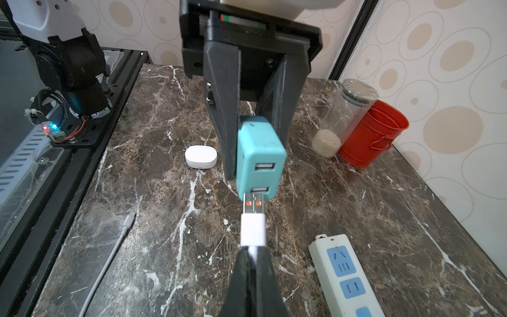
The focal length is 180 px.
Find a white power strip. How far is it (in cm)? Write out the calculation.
Position in the image: (351, 298)
Edges: (322, 289), (363, 270)
Size in pixels = sqrt((363 - 322)^2 + (289 - 270)^2) = 45 px
True size: about 6.3 cm
Distance = focal length * true size / size in pixels = 180 * 6.3 / 45 = 25.2 cm
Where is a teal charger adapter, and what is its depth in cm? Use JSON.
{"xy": [261, 151], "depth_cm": 9.8}
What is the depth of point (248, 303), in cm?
6.8
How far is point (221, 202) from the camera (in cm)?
31.3
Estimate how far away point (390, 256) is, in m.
0.30
